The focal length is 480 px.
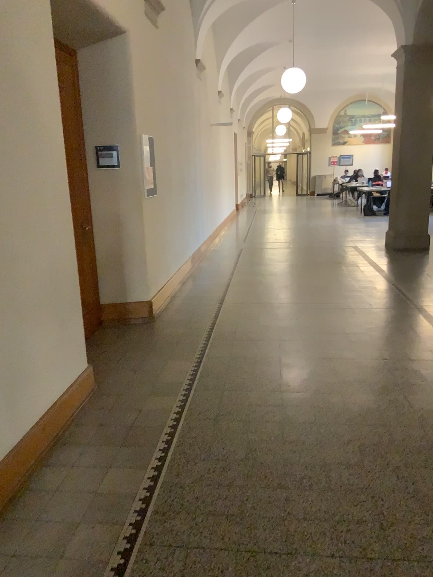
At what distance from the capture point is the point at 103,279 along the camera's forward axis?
15.4ft

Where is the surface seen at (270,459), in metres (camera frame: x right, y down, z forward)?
(0.29, 0.92, 2.49)

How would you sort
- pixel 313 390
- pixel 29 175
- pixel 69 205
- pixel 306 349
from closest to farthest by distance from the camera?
pixel 29 175 < pixel 313 390 < pixel 306 349 < pixel 69 205

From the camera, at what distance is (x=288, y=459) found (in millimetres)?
2482

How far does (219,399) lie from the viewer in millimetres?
3160

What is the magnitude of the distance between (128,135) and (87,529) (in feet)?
11.3

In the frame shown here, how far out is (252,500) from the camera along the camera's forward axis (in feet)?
7.18

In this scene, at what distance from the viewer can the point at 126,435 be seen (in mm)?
2756

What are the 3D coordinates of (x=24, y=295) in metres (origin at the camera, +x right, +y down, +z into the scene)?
(-0.95, 0.07, 2.39)

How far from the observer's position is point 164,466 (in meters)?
2.45

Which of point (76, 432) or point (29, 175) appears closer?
point (29, 175)

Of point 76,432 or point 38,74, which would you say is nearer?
point 38,74

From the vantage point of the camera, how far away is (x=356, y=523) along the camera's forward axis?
204cm

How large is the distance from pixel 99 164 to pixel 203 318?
1.80m

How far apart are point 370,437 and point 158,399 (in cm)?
135

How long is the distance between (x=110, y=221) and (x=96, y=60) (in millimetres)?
1425

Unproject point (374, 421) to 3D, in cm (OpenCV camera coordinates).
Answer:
(93, 82, 282)

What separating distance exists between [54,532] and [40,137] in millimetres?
1933

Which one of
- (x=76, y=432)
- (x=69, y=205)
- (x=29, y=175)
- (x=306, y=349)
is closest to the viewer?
(x=29, y=175)

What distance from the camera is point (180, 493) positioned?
2.24 metres

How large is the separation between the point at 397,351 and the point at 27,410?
280 cm

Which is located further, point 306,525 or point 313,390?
point 313,390

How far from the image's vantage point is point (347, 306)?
4988 millimetres
